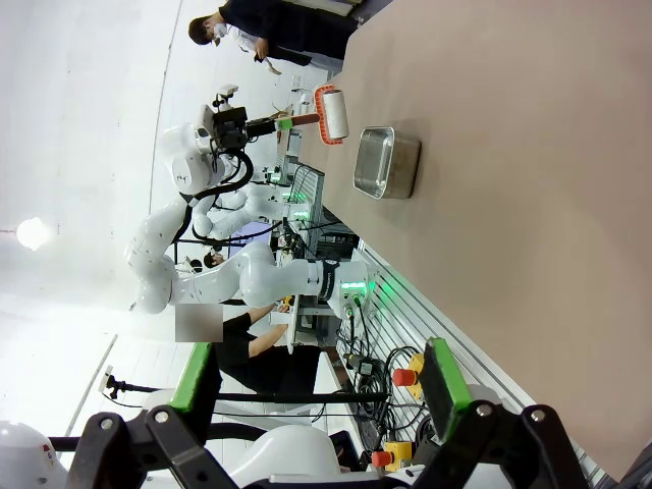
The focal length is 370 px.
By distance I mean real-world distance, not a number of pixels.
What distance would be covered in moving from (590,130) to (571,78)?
0.212 ft

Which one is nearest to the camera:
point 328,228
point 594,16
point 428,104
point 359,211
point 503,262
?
point 594,16

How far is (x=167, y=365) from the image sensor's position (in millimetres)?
3595

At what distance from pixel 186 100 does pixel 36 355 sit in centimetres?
337.4

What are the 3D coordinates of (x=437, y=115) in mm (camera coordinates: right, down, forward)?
(179, -221, 555)

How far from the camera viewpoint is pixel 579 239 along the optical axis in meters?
0.285

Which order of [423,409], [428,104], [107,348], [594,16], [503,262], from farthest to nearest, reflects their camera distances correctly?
[107,348]
[423,409]
[428,104]
[503,262]
[594,16]

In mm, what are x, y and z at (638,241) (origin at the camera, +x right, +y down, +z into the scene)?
(250, -8, 221)

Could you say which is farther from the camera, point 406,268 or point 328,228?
point 328,228

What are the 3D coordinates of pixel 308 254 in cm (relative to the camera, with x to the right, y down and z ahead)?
(-11.4, 1.7, 221.6)

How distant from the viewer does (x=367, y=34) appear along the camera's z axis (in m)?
0.924

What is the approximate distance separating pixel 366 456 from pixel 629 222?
0.918 meters

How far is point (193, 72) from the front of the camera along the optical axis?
376.1 cm

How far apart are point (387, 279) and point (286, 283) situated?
292mm

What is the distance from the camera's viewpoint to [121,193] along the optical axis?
394.8cm

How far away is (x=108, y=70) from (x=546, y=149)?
4711mm

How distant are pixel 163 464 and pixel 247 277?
952 millimetres

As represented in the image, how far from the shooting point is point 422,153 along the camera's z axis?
59.8 centimetres

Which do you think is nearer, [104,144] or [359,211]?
[359,211]

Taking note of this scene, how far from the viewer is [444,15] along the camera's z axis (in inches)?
20.81

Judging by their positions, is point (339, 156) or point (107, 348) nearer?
point (339, 156)

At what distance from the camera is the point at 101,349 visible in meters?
3.470

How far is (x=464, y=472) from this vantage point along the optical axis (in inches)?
3.06
